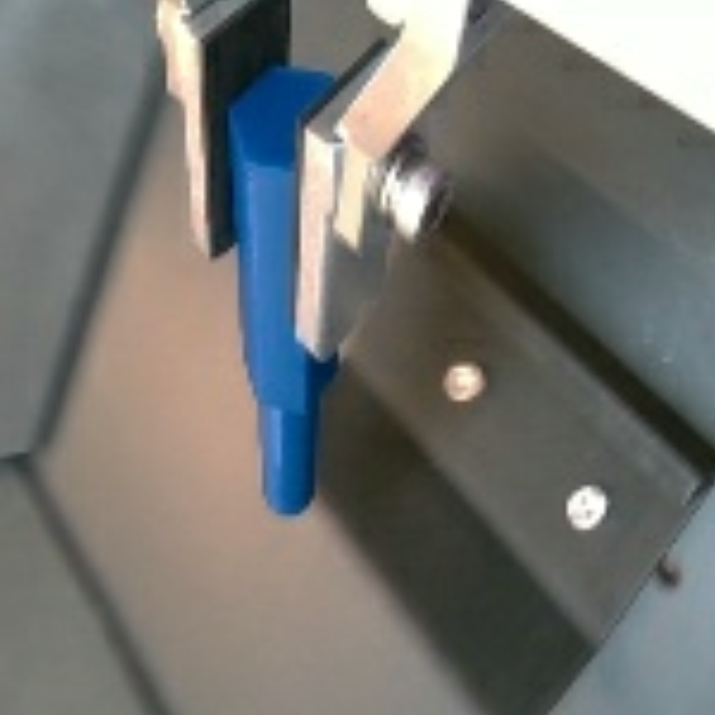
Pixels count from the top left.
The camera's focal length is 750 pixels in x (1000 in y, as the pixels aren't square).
does the spot at <92, 150> sit further than 21 centimetres away from the lens
(Y/N) -> Y.
Tell me if the spot at <407, 474> is nearer to the camera than 10 centimetres. (Y/N) -> N.
Check whether the distance from the camera to the spot at <612, 622> is below 13 centimetres. (Y/N) -> N.
